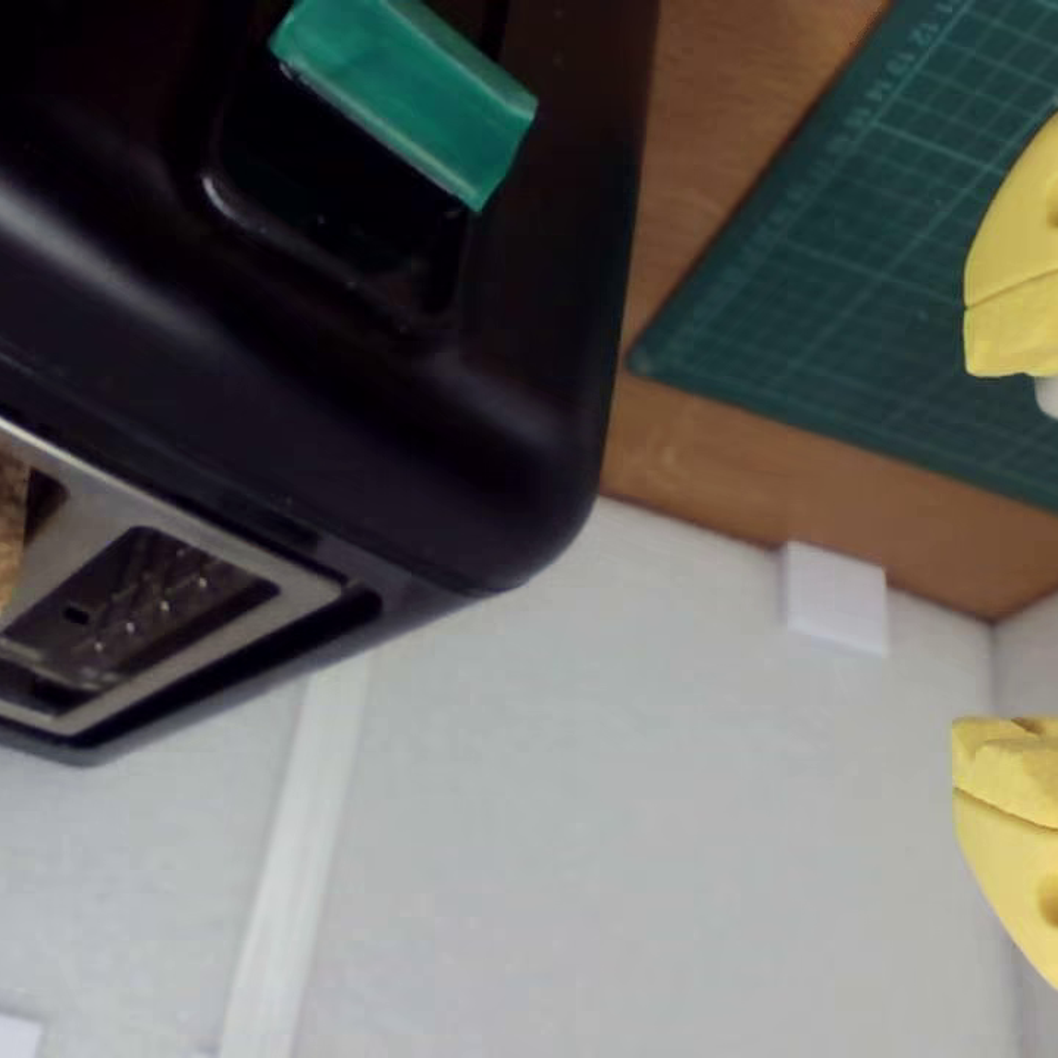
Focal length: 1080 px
Measure the width of the block at (832, 582) from the image.
1: 3.0 inches
2: 0.5 inches
3: 1.7 inches
4: 0.9 inches
Answer: 1: 3.0 inches
From where the camera stands, is the toaster or the block at (832, 582) closer?
1: the block
2: the toaster
Answer: 2: the toaster
